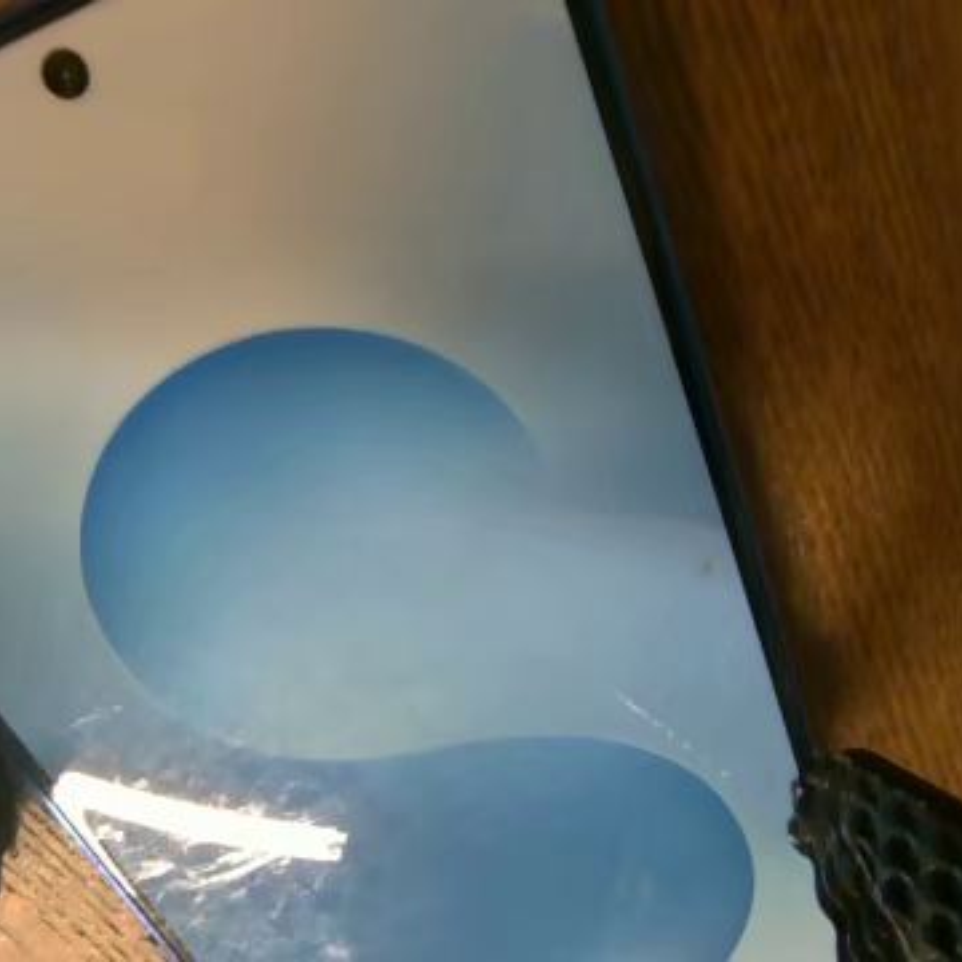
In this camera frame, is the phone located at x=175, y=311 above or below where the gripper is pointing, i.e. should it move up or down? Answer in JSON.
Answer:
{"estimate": "up"}
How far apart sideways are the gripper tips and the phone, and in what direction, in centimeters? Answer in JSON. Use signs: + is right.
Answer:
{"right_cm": -2.1}
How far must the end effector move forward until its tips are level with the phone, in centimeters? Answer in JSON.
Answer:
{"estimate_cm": 0.6}
